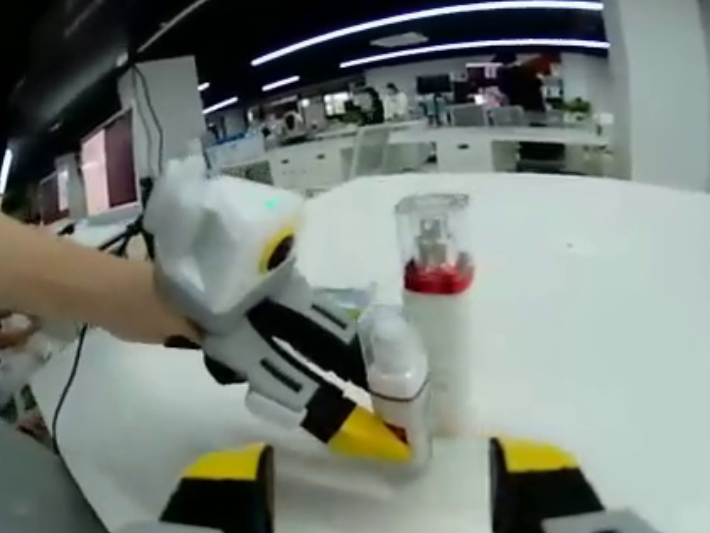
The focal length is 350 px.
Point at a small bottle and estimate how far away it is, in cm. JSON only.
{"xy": [393, 355], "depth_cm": 16.6}
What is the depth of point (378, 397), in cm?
17.9
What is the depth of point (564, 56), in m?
4.309
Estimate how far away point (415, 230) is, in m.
0.191
